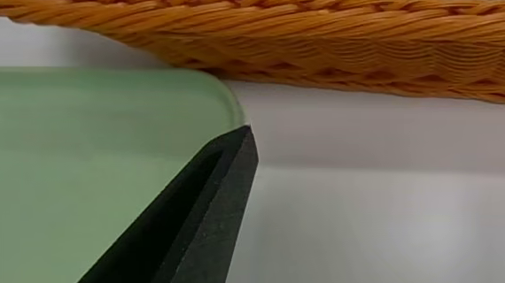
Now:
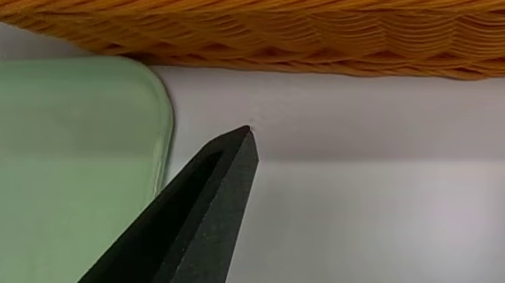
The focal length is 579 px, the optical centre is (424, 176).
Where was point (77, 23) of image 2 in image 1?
[172, 41]
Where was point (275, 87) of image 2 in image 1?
[330, 103]
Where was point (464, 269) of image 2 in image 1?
[498, 269]
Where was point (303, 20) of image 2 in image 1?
[369, 46]
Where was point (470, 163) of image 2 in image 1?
[503, 176]
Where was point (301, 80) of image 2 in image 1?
[354, 98]
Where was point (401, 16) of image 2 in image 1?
[456, 46]
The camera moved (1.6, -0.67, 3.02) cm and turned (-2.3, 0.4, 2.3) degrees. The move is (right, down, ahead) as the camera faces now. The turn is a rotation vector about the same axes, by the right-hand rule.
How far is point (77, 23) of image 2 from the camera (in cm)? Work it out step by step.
In image 1: (172, 41)
Lens distortion: small
Corrected for the turn = (172, 41) rotated by (2.3, -0.4, -2.3) degrees = (159, 26)
Shift in x = 159 - 77 = 82 px
Pixels from centre = 159 - 424 = -265 px
Depth = (focal length * move right - pixels from centre * move ahead) / shift = (579 * 1.6 - (-265) * 3.02) / 82 = (926.4 - (-800.3)) / 82 = 1726.7 / 82 = 21.1 cm
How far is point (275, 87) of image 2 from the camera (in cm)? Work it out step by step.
In image 1: (330, 103)
Lens distortion: small
Corrected for the turn = (330, 103) rotated by (2.3, -0.4, -2.3) degrees = (322, 83)
Shift in x = 322 - 275 = 47 px
Pixels from centre = 322 - 424 = -102 px
Depth = (focal length * move right - pixels from centre * move ahead) / shift = (579 * 1.6 - (-102) * 3.02) / 47 = (926.4 - (-308.04)) / 47 = 1234.44 / 47 = 26.3 cm
